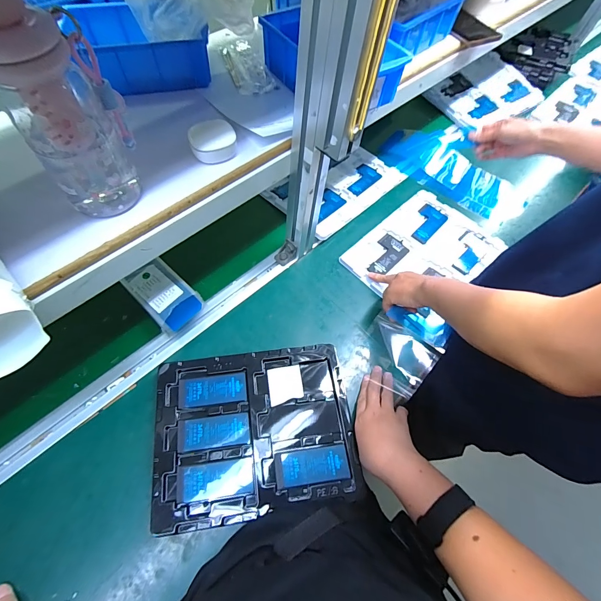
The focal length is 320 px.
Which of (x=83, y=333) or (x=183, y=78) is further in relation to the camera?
(x=83, y=333)

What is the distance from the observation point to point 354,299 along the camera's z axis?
58.9cm

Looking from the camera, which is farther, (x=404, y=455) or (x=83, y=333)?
(x=83, y=333)

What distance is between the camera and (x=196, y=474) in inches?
16.71

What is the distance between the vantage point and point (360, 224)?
0.672 meters

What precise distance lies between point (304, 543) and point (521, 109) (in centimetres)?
113.5

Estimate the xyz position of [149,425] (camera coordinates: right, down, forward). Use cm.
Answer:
(-21.7, 17.9, 45.4)

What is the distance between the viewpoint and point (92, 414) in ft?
1.530

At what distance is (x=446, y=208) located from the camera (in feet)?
2.335

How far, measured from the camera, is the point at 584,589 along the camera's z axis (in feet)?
3.831

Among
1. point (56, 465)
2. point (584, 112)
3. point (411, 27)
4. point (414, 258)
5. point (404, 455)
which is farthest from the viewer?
point (584, 112)

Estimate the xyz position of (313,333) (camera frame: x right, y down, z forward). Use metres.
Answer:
(0.021, 0.057, 0.554)

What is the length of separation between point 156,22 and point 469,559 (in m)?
0.767

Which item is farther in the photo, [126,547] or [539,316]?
[126,547]

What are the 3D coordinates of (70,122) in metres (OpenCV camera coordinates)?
(-0.196, -0.151, 0.264)

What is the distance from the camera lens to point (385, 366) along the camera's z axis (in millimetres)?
536

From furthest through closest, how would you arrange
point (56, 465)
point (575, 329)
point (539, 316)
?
point (56, 465)
point (539, 316)
point (575, 329)

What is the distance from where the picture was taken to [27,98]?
0.254 m

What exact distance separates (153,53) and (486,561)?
2.285 ft

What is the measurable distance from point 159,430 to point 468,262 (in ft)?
2.077

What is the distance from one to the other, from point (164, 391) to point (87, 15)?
1.918ft

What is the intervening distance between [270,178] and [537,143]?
50.1cm

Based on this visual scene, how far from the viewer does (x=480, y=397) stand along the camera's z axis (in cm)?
45.0
